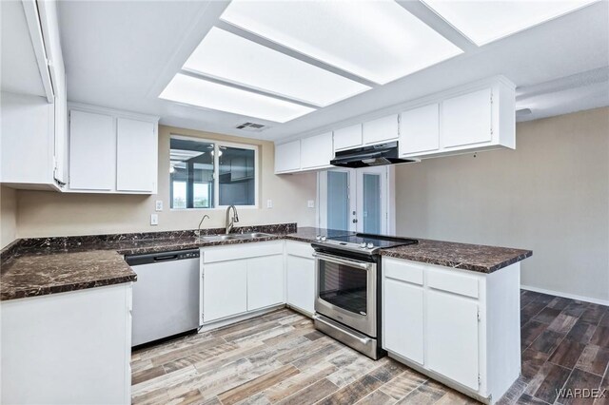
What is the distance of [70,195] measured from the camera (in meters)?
2.79

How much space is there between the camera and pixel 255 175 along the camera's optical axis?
417cm

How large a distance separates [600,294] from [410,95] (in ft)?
11.8

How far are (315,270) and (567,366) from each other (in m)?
2.16

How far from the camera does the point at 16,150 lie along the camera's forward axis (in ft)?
4.67

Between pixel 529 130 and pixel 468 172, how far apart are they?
0.96m

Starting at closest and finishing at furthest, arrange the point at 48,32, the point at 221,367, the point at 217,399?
the point at 48,32, the point at 217,399, the point at 221,367

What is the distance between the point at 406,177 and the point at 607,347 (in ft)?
11.9

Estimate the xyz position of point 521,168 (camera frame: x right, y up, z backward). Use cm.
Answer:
(309, 48, -420)

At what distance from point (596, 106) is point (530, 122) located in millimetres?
690

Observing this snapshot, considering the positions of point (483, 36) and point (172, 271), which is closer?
point (483, 36)

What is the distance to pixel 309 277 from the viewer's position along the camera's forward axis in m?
3.21

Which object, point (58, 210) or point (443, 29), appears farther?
point (58, 210)

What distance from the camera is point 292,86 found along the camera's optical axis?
2535mm

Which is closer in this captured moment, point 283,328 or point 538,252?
point 283,328

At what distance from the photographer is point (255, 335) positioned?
2.89 metres

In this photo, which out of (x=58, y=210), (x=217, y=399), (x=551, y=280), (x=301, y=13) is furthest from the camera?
(x=551, y=280)

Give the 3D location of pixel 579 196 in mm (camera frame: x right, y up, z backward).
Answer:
(3485, 79, -3750)

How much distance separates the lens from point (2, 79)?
1.27 m

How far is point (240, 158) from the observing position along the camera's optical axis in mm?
4059

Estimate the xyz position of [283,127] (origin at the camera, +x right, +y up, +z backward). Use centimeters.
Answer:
(-25, 88, -348)

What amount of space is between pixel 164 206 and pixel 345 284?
2175mm

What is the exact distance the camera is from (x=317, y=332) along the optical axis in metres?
2.95
